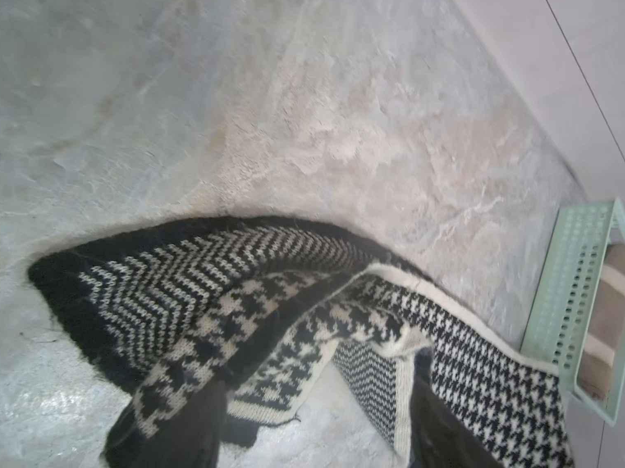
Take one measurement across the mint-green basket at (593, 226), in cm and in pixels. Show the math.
Actual span ≈ 31.7 cm
Edge pixels: (567, 390), (603, 202)
Span in the image = √((603 − 567)² + (390 − 202)²) = 191 px
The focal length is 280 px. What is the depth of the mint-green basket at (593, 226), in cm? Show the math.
Depth = focal length × actual span / span in the image = 280 × 31.7 / 191 = 46.5 cm
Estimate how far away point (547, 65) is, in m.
0.435
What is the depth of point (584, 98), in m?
0.460
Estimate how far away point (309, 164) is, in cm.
27.2
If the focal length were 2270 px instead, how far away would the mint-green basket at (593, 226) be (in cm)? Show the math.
Depth = focal length × actual span / span in the image = 2270 × 31.7 / 191 = 376.7 cm
